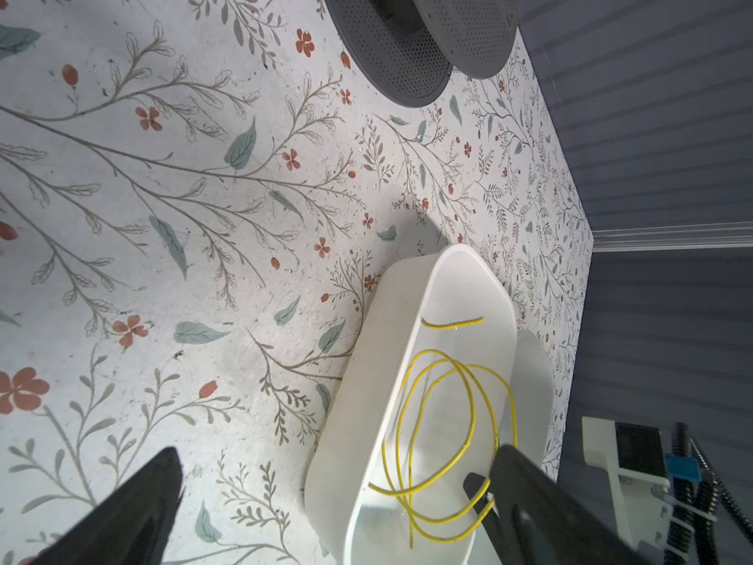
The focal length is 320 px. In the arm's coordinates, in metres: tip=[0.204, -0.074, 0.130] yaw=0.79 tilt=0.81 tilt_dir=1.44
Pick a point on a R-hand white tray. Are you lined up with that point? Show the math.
R-hand white tray: at (343, 516)
Where the gripper would land, going straight down: (200, 372)
Error right in the image ≈ 0.061 m
Error up in the image ≈ -0.077 m
Image right, in the arm's axes = (cos(yaw), sin(yaw)) = (cos(0.79), sin(0.79)) = (0.704, 0.710)
Image up, in the arm's axes = (-sin(yaw), cos(yaw)) = (-0.710, 0.704)
Move = error right × image right + error up × image up = 0.061 × (0.704, 0.710) + (-0.077) × (-0.710, 0.704) = (0.098, -0.011) m
Target = tip + move = (0.204, -0.074) + (0.098, -0.011) = (0.302, -0.085) m
Length of the move = √(0.098² + (-0.011)²) = 0.099 m
Lined up (within 0.02 m)? 0.099 ≥ 0.02, so no
